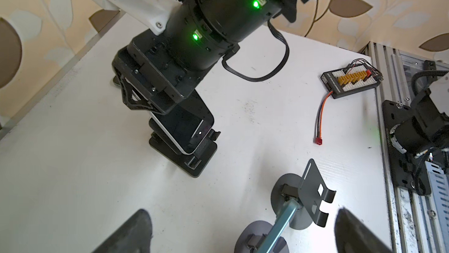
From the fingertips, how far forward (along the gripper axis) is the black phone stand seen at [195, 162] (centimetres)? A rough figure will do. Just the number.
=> 18
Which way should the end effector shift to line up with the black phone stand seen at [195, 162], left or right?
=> left
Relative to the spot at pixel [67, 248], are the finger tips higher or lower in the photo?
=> higher
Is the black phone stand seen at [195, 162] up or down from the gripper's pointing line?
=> down
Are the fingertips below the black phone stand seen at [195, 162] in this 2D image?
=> yes
